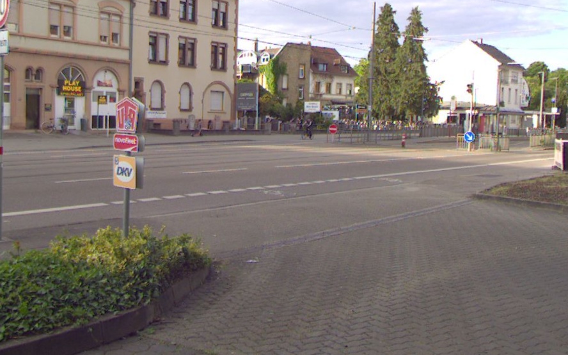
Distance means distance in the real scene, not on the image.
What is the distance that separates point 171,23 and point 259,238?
132 feet

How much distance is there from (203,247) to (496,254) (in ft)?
11.9

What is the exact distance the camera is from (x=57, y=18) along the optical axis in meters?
38.1

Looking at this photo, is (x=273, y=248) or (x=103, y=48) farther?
(x=103, y=48)

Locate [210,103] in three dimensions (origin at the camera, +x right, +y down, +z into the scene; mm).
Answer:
(-6144, -5843, 51623)

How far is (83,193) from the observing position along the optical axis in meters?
12.9

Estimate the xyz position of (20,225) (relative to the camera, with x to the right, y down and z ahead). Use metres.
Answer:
(-3.84, 0.68, 8.82)

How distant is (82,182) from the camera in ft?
46.7

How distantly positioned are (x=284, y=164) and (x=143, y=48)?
2658cm

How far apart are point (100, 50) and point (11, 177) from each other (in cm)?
2852

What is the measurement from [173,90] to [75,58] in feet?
30.9

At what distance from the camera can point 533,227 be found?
10.1 metres

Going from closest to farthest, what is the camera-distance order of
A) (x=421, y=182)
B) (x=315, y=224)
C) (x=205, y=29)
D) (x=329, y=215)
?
(x=315, y=224) → (x=329, y=215) → (x=421, y=182) → (x=205, y=29)

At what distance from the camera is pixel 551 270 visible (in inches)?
284

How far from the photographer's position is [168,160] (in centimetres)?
2109

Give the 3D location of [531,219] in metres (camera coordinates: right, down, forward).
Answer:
(3.96, 0.64, 10.81)

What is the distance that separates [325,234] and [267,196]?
13.7ft

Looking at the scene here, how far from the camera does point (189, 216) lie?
10.7 m

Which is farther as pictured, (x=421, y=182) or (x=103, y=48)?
(x=103, y=48)

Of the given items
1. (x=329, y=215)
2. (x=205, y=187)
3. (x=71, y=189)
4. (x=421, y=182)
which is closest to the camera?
(x=329, y=215)

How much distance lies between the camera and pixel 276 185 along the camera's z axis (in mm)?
15830

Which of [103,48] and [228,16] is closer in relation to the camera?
[103,48]

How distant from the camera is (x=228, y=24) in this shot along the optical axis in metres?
52.3
